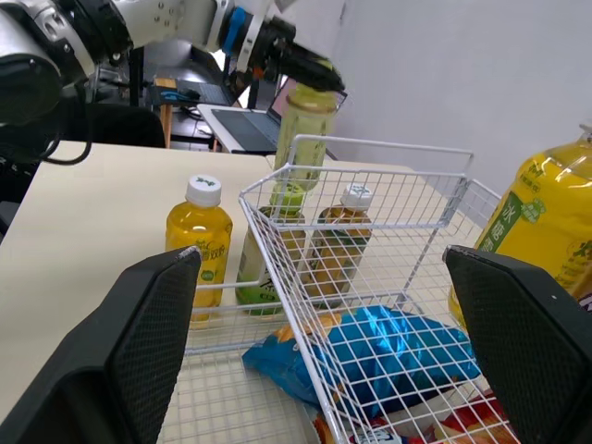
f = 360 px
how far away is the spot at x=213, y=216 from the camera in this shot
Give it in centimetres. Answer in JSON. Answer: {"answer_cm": 31.9}
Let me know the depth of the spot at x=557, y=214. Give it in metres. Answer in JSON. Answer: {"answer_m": 0.176}
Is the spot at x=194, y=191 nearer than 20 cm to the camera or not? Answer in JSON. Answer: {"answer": false}
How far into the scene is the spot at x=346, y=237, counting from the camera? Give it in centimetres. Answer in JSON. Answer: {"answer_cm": 36.5}
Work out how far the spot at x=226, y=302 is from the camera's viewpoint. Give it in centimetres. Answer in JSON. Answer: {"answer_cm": 39.0}
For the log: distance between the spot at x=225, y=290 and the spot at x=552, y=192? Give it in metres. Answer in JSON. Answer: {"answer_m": 0.324}
